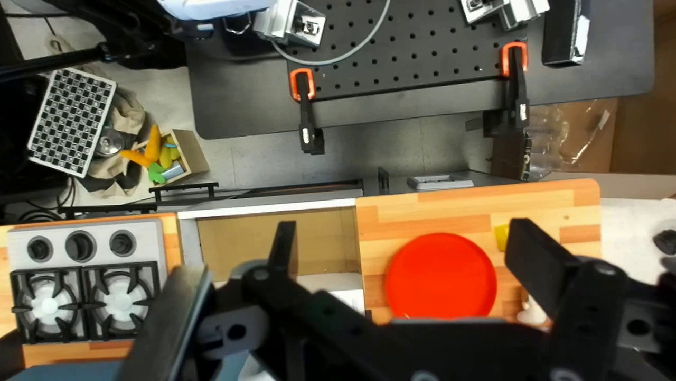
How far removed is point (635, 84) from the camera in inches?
20.28

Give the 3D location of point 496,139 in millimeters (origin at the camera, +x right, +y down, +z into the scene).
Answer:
(509, -170, 1253)

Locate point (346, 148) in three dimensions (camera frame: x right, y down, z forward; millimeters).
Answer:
(26, -145, 1287)

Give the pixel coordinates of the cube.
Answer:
[501,237]

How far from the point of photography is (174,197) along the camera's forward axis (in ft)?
3.97

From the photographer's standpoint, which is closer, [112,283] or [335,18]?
[335,18]

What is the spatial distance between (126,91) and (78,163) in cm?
27.1

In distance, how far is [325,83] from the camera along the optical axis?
524mm

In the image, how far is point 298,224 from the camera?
0.76m

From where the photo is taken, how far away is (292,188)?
4.112ft

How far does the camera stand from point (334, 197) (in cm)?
76.3

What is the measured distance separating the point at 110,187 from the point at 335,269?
0.94 metres

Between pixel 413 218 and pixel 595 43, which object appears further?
pixel 413 218

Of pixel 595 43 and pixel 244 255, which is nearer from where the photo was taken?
pixel 595 43

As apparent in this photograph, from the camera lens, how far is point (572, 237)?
0.64 metres

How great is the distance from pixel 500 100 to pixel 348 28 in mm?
228

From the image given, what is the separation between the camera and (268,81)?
1.764 feet
